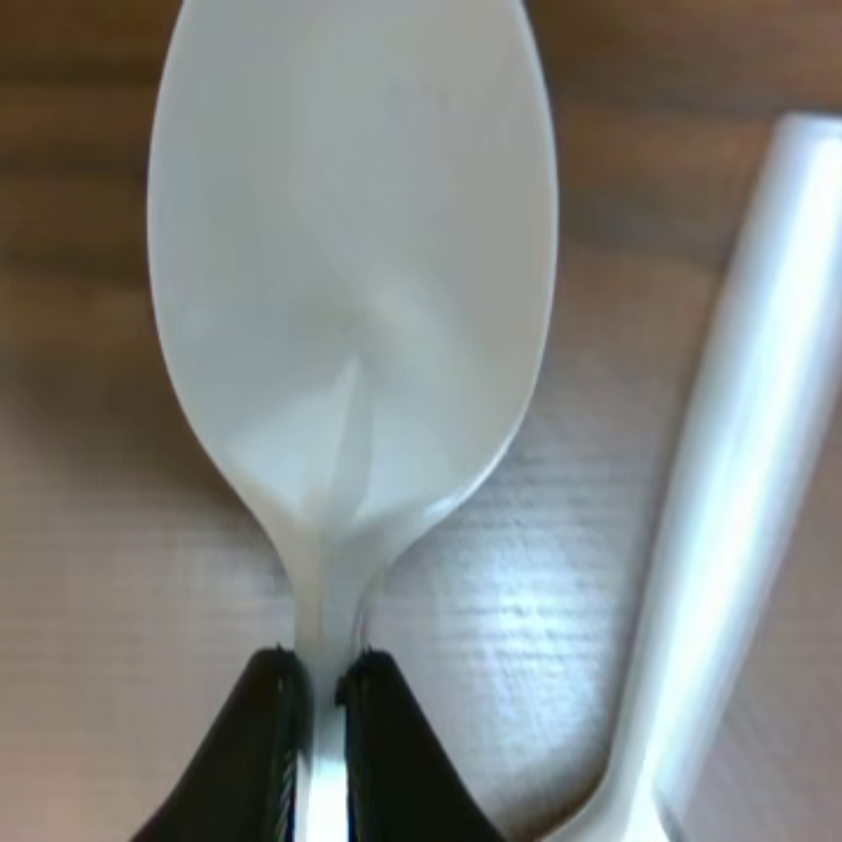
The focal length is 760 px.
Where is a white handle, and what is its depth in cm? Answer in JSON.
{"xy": [801, 272], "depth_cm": 8.9}
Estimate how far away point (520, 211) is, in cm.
8.5
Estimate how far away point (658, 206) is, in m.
0.087
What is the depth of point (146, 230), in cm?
9.1
